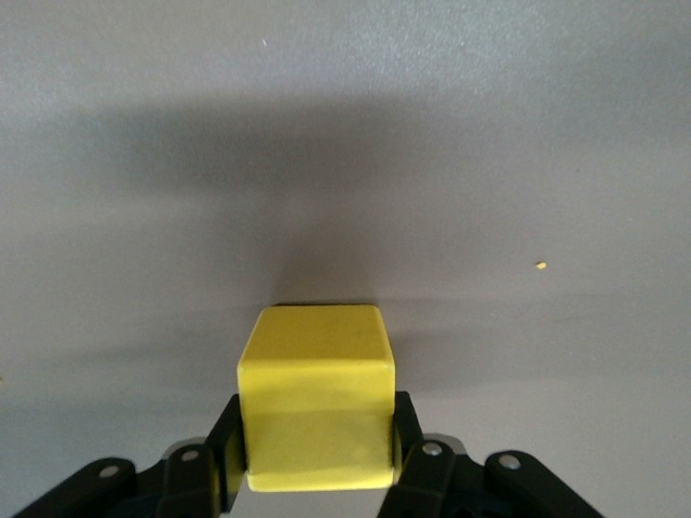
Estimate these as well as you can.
- Planning a pinch grasp on the yellow block near x=315, y=367: how wide is it? Measure in inches.
- 2.0 in
- Estimate depth: the yellow block near x=315, y=367. Measure in inches.
- 5.2 in
